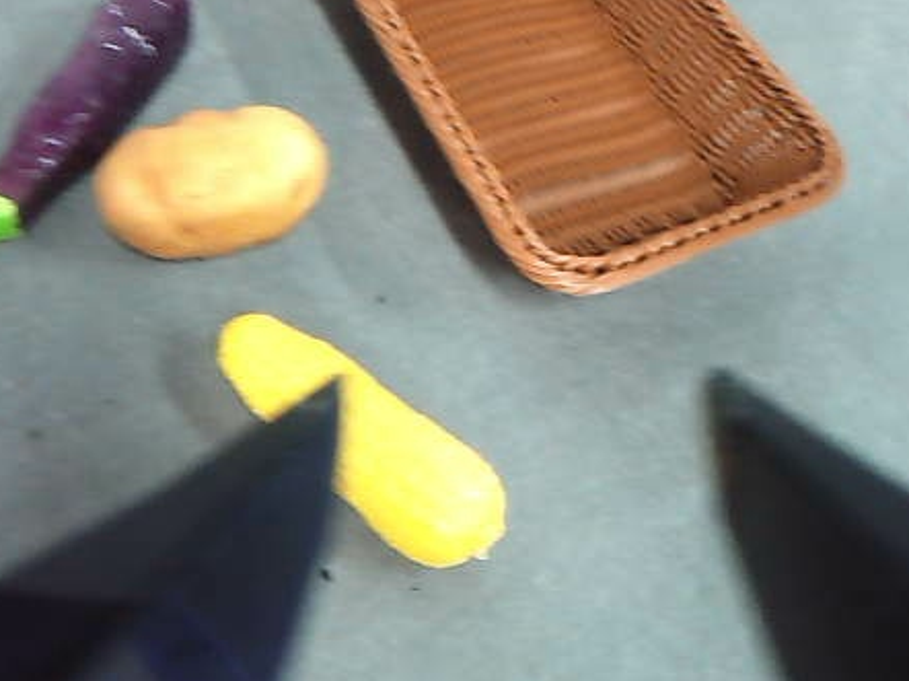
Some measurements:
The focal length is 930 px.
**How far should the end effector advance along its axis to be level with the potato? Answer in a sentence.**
It's 247mm.

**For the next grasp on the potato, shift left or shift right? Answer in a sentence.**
For the potato, it's left.

